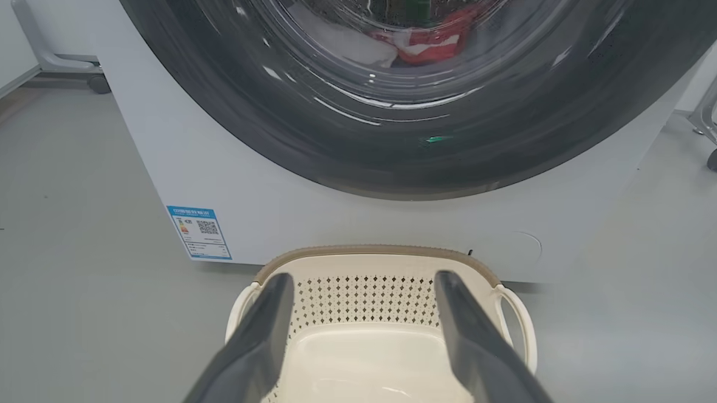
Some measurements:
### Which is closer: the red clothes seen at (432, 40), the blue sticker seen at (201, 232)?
the red clothes

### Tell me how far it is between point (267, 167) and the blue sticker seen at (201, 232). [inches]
6.6 inches

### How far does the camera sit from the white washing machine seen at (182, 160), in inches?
16.9 inches

